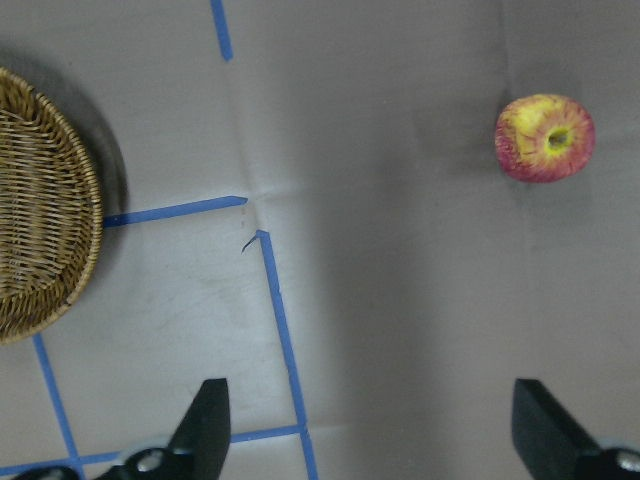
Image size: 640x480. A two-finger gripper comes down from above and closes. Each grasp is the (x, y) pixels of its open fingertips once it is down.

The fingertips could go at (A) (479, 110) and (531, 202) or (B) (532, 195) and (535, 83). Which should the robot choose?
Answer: B

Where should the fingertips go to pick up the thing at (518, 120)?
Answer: [[534, 83], [536, 194]]

